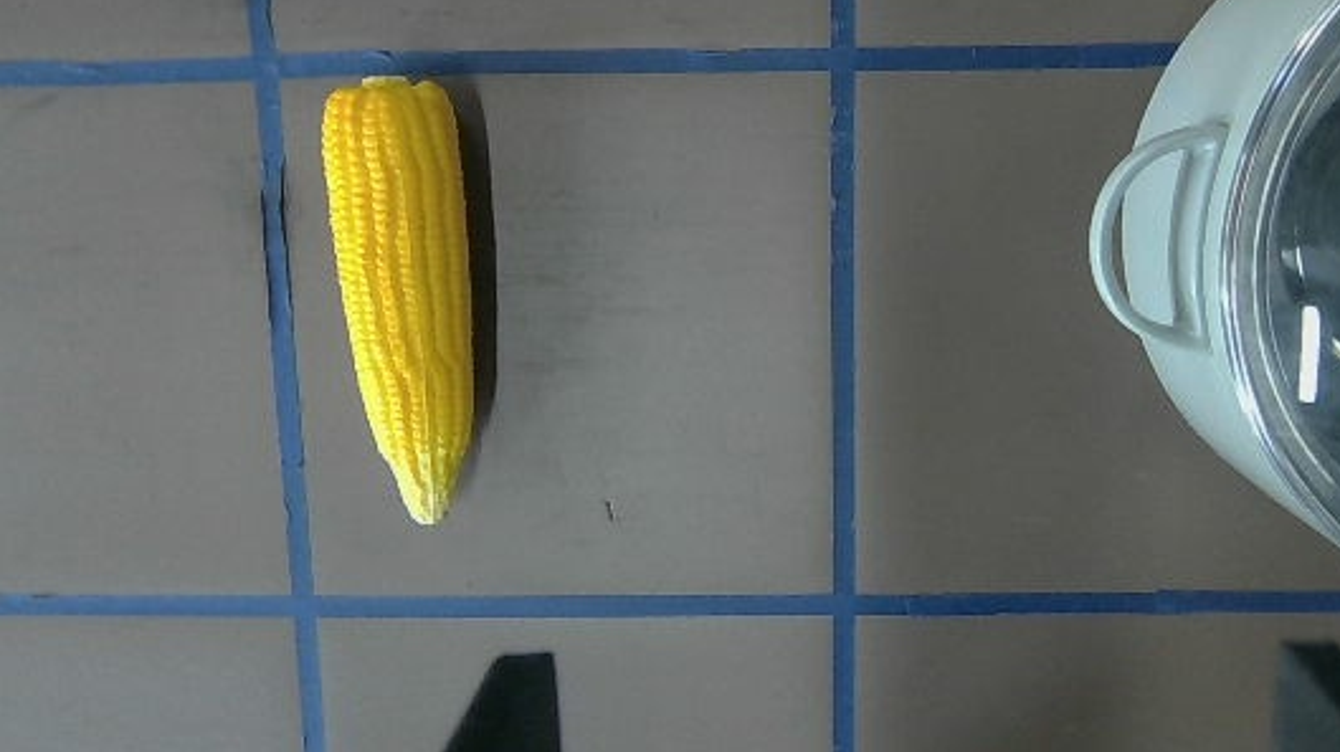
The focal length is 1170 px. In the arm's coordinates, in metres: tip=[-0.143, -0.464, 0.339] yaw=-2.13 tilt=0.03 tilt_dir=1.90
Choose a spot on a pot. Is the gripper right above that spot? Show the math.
Pot: at (1169, 213)
Going straight down, the gripper lands at: (862, 283)
Error right in the image ≈ 0.104 m
Error up in the image ≈ 0.038 m
Image right, in the arm's axes = (cos(yaw), sin(yaw)) = (cos(-2.13), sin(-2.13)) = (-0.531, -0.848)
Image up, in the arm's axes = (-sin(yaw), cos(yaw)) = (0.848, -0.531)
Move = error right · image right + error up · image up = 0.104 · (-0.531, -0.848) + 0.038 · (0.848, -0.531) = (-0.023, -0.108) m
New position = tip + move = (-0.143, -0.464) + (-0.023, -0.108) = (-0.166, -0.572) m
Length of the move = √((-0.023)² + (-0.108)²) = 0.110 m
Lined up (within 0.02 m)? 0.110 ≥ 0.02, so no
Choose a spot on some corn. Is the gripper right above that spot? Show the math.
Corn: at (406, 292)
Going straight down, the gripper lands at: (862, 283)
Error right in the image ≈ -0.177 m
Error up in the image ≈ 0.006 m
Image right, in the arm's axes = (cos(yaw), sin(yaw)) = (cos(-2.13), sin(-2.13)) = (-0.531, -0.848)
Image up, in the arm's axes = (-sin(yaw), cos(yaw)) = (0.848, -0.531)
Move = error right · image right + error up · image up = -0.177 · (-0.531, -0.848) + 0.006 · (0.848, -0.531) = (0.099, 0.147) m
New position = tip + move = (-0.143, -0.464) + (0.099, 0.147) = (-0.044, -0.317) m
Length of the move = √(0.099² + 0.147²) = 0.177 m
Lined up (within 0.02 m)? 0.177 ≥ 0.02, so no
